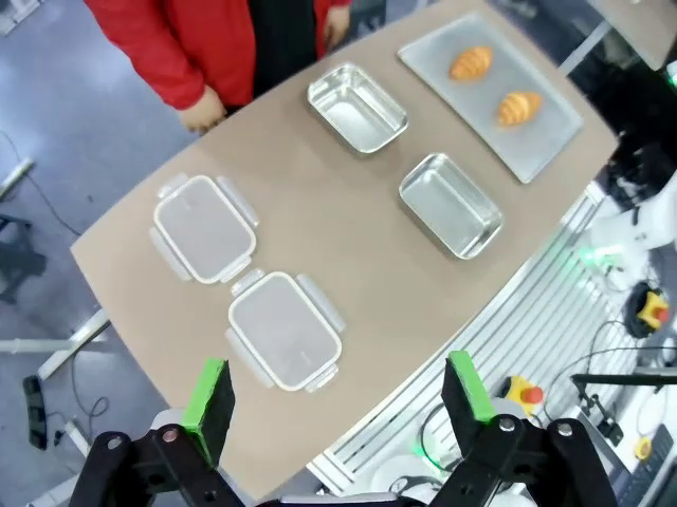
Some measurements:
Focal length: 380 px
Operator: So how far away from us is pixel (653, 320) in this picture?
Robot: Pixel (653, 320) sits about 806 millimetres away.
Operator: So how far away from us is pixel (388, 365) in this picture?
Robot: Pixel (388, 365) sits about 644 millimetres away.
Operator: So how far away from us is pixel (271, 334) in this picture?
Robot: Pixel (271, 334) sits about 636 millimetres away.
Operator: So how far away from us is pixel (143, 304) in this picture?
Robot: Pixel (143, 304) sits about 625 millimetres away.
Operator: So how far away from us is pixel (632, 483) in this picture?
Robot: Pixel (632, 483) sits about 703 millimetres away.
